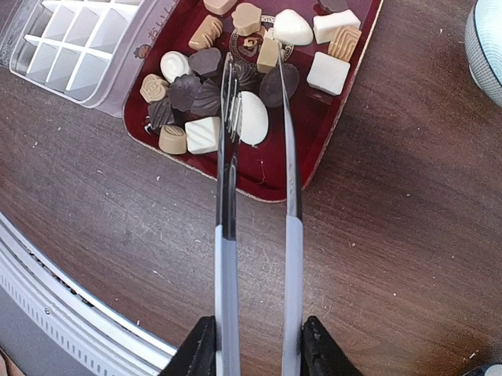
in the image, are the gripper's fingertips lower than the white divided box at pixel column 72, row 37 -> Yes.
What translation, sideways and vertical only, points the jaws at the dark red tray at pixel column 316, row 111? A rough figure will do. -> 5 cm right and 6 cm up, then it's aligned.
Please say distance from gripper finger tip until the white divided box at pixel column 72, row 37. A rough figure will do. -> The white divided box at pixel column 72, row 37 is 28 cm away.
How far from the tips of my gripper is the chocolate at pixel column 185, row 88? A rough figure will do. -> 17 cm from the fingertips.
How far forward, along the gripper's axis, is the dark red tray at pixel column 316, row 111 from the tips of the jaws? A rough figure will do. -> Roughly 14 cm.
